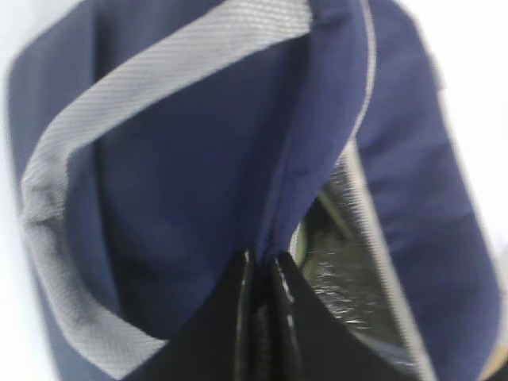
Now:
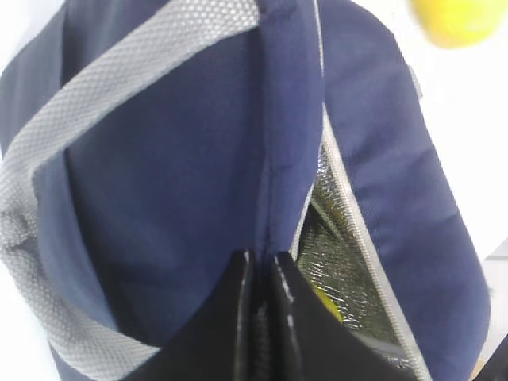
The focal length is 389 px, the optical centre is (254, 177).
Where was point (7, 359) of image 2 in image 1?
[13, 362]
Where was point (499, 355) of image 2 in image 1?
out of view
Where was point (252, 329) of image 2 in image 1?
on the gripper
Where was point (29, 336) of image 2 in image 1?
[35, 338]
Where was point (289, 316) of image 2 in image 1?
on the gripper
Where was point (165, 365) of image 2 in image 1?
on the gripper
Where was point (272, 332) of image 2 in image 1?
on the gripper
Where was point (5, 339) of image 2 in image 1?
[11, 342]
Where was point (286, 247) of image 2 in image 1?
moved
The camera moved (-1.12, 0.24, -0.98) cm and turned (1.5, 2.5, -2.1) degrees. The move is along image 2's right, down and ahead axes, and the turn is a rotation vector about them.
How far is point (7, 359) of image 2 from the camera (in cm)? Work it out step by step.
In image 1: (13, 362)
Lens distortion: small
With the camera's turn undone = (13, 362) rotated by (-1.5, -2.5, 2.1) degrees = (-22, 371)
Disparity in x = -22 - 7 = -29 px
Pixels from centre = -22 - 254 = -276 px
Depth = (focal length · move right - pixels from centre · move ahead) / disparity = (389 · (-1.12) - (-276) · (-0.98)) / (-29) = (-435.68 - 270.48) / (-29) = -706.16 / (-29) = 24.4 cm
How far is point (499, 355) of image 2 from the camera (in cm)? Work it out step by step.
In image 1: out of view, so can't triangulate
Depth ≈ 58.4 cm
